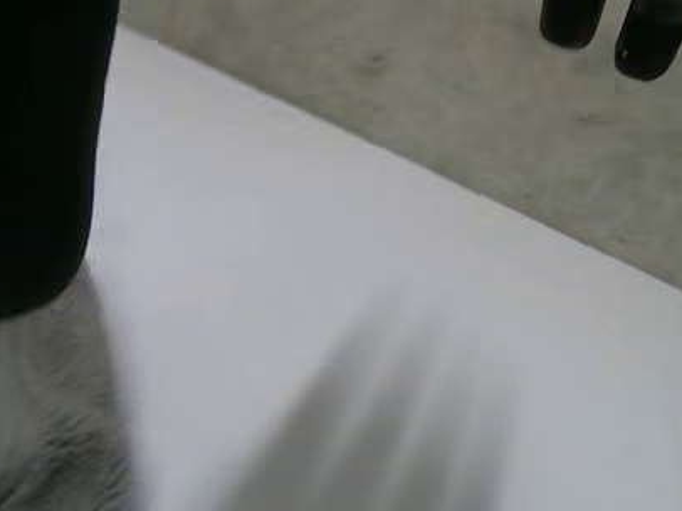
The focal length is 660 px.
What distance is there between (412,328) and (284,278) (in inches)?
3.19

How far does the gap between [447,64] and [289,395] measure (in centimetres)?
39.8

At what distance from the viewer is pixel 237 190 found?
1.536 ft

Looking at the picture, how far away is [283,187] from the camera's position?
0.50 m

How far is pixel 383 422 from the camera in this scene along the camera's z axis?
1.039 feet

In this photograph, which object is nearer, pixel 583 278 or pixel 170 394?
pixel 170 394

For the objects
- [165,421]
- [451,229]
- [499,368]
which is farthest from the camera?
[451,229]

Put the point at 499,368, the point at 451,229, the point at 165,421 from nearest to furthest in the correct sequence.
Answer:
the point at 165,421 < the point at 499,368 < the point at 451,229

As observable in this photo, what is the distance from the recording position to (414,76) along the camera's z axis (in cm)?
61.9

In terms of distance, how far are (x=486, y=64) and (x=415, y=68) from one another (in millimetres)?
66

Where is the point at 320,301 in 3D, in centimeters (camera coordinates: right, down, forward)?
(-1.2, 2.6, 38.7)

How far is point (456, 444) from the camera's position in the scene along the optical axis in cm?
31.8

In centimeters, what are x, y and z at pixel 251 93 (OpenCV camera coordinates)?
(-8.9, -16.2, 65.8)

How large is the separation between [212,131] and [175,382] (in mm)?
293

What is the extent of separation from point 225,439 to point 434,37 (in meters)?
0.44

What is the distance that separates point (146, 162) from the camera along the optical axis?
17.97 inches

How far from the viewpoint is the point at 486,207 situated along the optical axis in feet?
2.00

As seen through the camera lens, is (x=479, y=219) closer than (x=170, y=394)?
No

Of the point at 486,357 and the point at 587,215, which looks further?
the point at 587,215

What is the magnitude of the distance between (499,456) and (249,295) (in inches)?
6.09

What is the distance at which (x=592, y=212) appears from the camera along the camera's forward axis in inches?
23.94

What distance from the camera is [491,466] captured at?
312mm

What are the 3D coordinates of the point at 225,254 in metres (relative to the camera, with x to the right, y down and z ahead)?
(-0.067, -0.001, 0.392)
